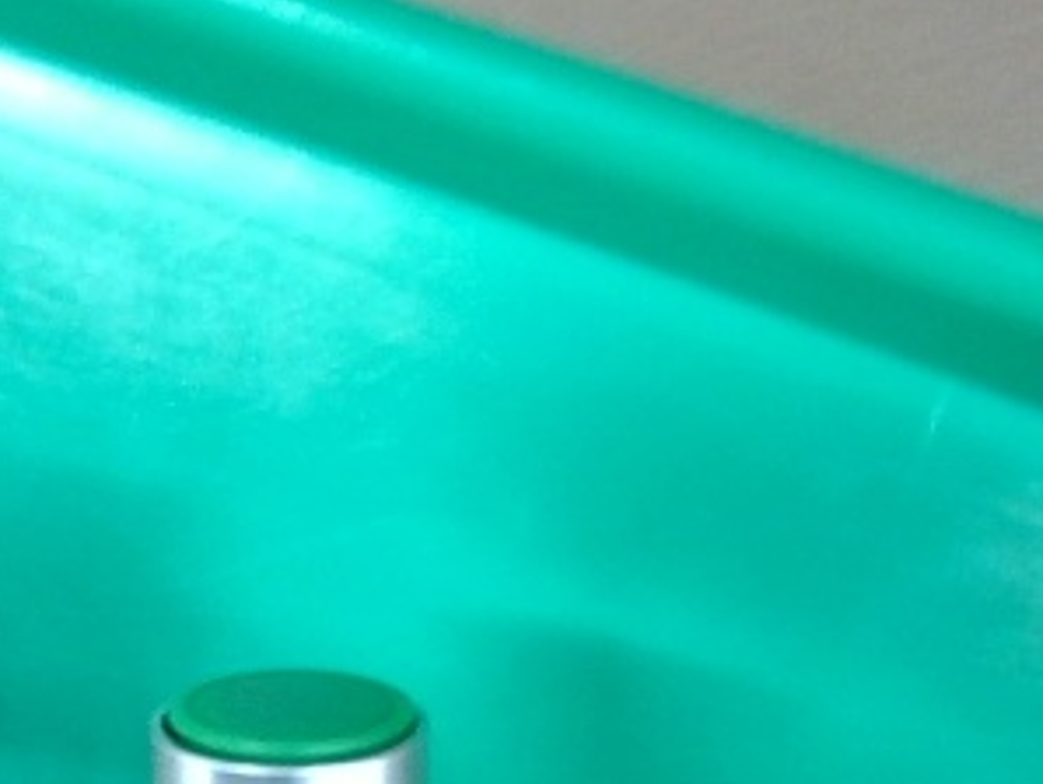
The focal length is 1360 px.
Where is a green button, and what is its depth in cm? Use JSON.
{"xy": [288, 719], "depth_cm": 13.2}
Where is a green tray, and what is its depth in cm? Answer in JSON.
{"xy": [925, 614], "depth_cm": 20.0}
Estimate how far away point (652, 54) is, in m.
0.190
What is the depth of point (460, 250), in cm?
19.8
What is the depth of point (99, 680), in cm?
22.4
